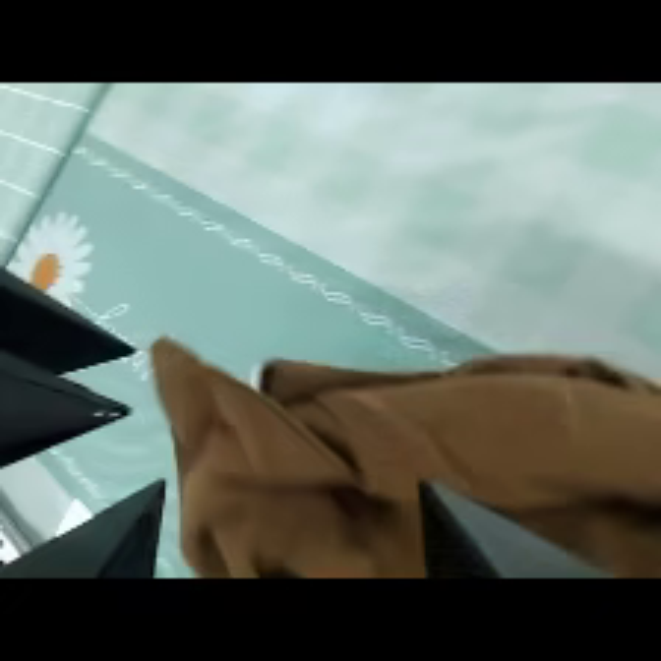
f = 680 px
How much farther the point at [364, 151] is than the point at [562, 151] from the camera: 8.4 cm.
In the real scene, the point at [237, 219] and the point at [299, 116] are separated by 9.1 cm, point to point.
Looking at the point at [659, 225] and the point at [299, 116], the one further back is the point at [299, 116].
The point at [237, 219] is at a depth of 53.5 cm.
The depth at the point at [329, 234] is 48.1 cm.
The distance from the camera to the point at [343, 296] is 46.1 cm.
The point at [343, 296] and the point at [329, 234] are 5.1 cm apart.
